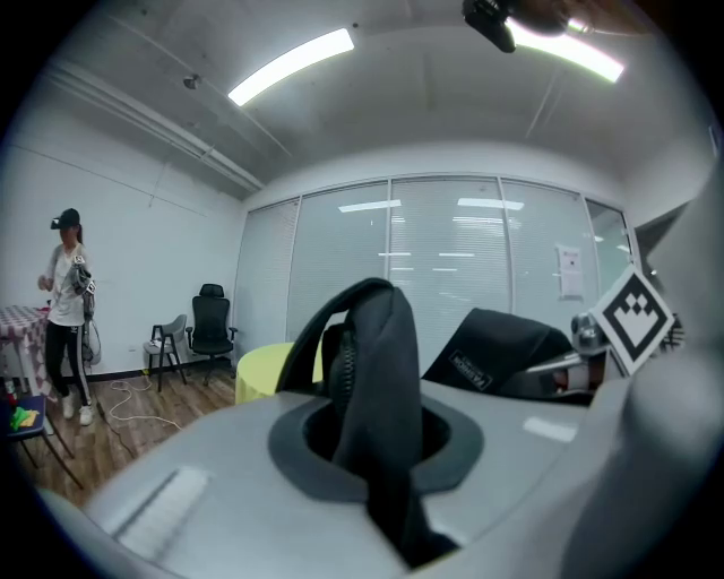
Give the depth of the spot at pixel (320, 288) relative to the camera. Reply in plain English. In camera coordinates, the spot at pixel (320, 288) has a depth of 1.74 m.
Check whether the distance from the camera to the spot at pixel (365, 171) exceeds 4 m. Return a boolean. False
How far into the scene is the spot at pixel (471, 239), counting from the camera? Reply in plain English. The estimated depth of the spot at pixel (471, 239) from the camera is 1.36 m.
